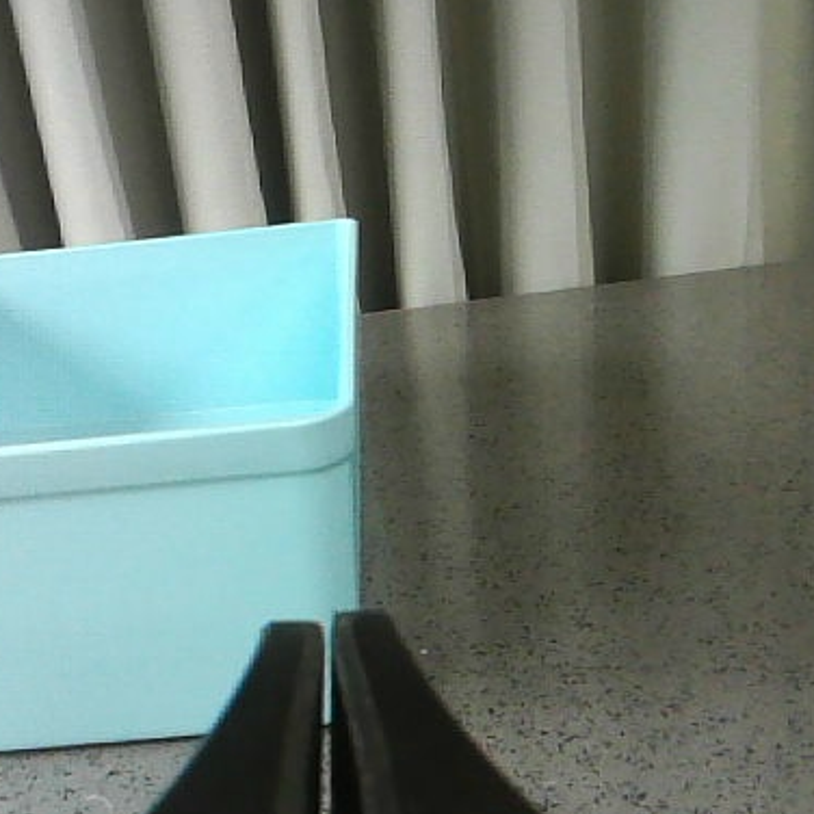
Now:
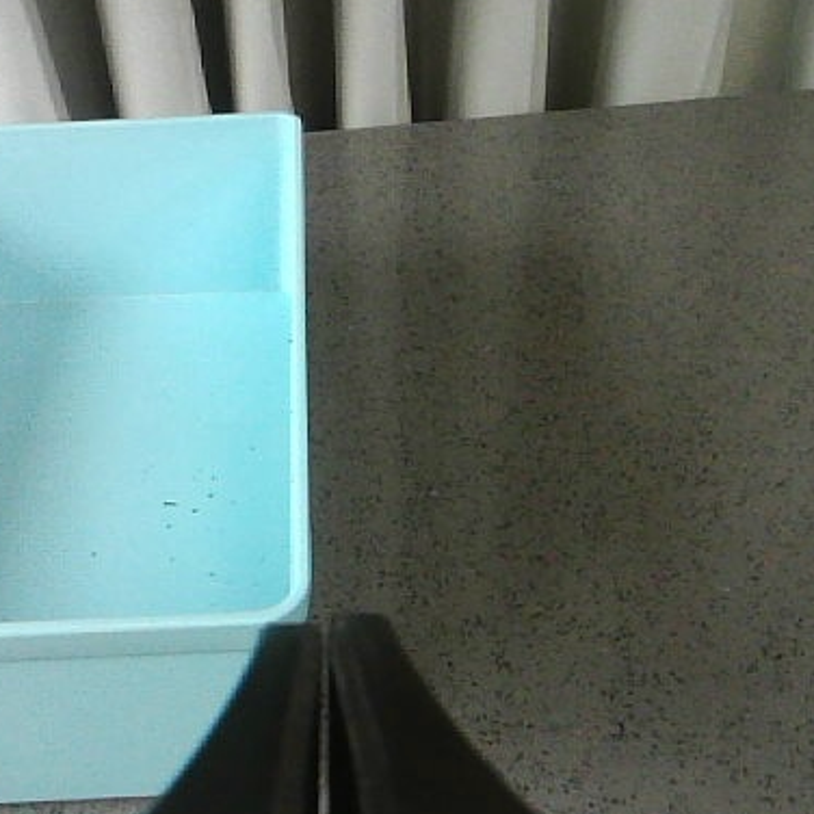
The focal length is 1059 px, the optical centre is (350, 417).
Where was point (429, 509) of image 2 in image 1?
[498, 526]
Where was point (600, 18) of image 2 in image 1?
[637, 194]
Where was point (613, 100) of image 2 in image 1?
[659, 272]
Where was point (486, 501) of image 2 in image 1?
[557, 516]
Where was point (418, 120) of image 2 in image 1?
[475, 297]
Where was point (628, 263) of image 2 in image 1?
[688, 361]
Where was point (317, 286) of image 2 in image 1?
[381, 397]
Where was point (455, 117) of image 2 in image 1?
[510, 294]
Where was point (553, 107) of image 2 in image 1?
[602, 282]
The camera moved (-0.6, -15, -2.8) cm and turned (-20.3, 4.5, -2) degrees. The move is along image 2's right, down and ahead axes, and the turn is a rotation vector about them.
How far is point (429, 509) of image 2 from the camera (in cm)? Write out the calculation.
In image 1: (498, 526)
Lens distortion: small
Corrected for the turn = (498, 526) rotated by (20.3, -4.5, 2) degrees = (419, 149)
Parallax in y = 149 - 509 = -360 px
Pixels from centre = 149 - 417 = -268 px
Depth = (focal length * move down - pixels from centre * move ahead) / parallax = (1059 * (-15) - (-268) * (-2.8)) / (-360) = (-15885 - 750.4) / (-360) = -16635.4 / (-360) = 46.2 cm
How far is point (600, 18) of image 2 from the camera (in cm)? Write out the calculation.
In image 1: (637, 194)
Lens distortion: small
Corrected for the turn = (637, 194) rotated by (20.3, -4.5, 2) degrees = (601, -229)
Parallax in y = -229 - 18 = -247 px
Pixels from centre = -229 - 417 = -646 px
Depth = (focal length * move down - pixels from centre * move ahead) / parallax = (1059 * (-15) - (-646) * (-2.8)) / (-247) = (-15885 - 1808.8) / (-247) = -17693.8 / (-247) = 71.6 cm
